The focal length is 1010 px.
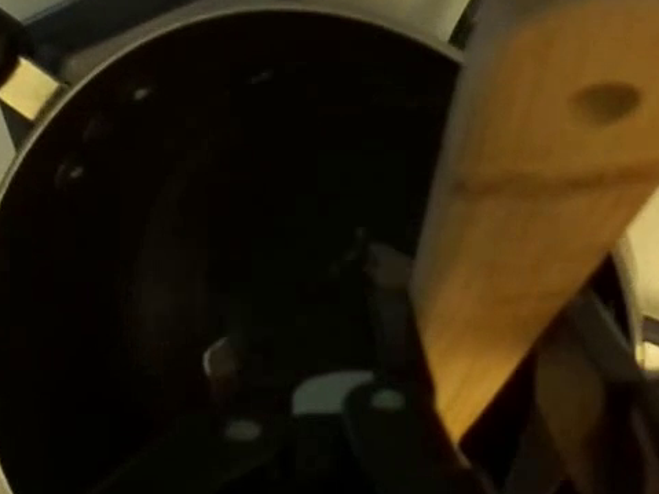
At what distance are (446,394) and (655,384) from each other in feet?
0.164

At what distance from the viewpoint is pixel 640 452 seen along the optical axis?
12.0 cm

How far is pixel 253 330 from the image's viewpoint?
14.16 inches

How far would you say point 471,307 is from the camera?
14.9 centimetres

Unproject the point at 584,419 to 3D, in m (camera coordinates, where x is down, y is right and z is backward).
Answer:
(0.024, 0.035, -0.142)

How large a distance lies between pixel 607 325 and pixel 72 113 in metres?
0.173

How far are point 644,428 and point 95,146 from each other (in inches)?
8.38

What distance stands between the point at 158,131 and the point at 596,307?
194 mm

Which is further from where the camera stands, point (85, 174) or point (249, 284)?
point (249, 284)

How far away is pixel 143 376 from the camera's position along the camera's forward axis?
0.352 m

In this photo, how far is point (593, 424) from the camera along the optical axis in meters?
0.138

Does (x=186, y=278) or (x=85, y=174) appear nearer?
(x=85, y=174)

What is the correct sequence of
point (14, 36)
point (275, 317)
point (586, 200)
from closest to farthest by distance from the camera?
point (586, 200) < point (14, 36) < point (275, 317)

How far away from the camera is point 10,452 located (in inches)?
11.47

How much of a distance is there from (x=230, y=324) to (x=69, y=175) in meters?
0.092

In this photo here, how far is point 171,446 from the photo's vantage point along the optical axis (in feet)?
0.384

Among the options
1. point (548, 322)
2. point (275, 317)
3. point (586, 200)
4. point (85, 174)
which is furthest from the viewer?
point (275, 317)

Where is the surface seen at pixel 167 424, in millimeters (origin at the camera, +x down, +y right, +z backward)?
(63, -58, -356)

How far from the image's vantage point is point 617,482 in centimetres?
13.3

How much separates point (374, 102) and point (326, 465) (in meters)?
0.214

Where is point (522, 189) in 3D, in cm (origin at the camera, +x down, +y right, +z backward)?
(-0.7, 2.3, -12.2)

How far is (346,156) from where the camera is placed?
33.9cm

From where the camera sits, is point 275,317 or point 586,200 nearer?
point 586,200
